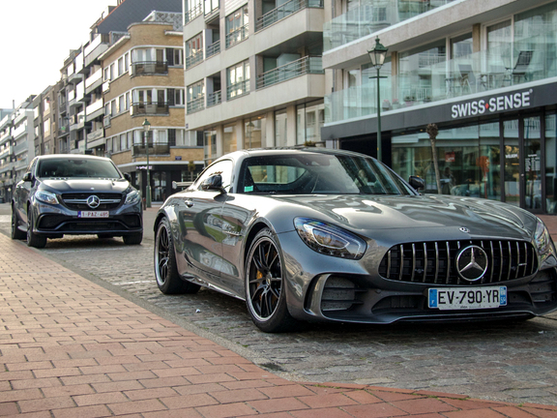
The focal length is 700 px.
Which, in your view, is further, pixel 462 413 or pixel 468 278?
pixel 468 278

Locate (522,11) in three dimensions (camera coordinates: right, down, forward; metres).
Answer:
(7.33, -5.94, 20.86)

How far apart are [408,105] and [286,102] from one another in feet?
29.3

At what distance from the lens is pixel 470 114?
71.4ft

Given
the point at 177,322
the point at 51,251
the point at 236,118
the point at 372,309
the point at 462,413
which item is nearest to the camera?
the point at 462,413

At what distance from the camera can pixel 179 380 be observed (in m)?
3.61

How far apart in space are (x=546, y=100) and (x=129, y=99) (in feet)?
157

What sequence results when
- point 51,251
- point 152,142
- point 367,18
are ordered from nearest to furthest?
1. point 51,251
2. point 367,18
3. point 152,142

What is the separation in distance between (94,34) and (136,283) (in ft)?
253

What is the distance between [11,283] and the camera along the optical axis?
7.62m

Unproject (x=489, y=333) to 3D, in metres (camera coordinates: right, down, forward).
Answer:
(1.48, 0.87, 4.87)

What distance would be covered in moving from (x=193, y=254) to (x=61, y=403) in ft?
10.1

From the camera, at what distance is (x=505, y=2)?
67.1 ft

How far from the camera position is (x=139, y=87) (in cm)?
5963

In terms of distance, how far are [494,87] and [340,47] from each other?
8883 millimetres

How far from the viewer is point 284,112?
34186mm

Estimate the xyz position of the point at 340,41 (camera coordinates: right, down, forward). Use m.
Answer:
(2.56, -6.88, 28.56)

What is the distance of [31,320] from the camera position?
17.6 ft

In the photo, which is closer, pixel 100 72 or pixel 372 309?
pixel 372 309

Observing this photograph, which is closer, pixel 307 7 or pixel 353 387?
pixel 353 387

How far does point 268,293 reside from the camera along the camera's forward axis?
4884 mm

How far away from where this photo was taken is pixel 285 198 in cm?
516

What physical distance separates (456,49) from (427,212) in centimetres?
2018
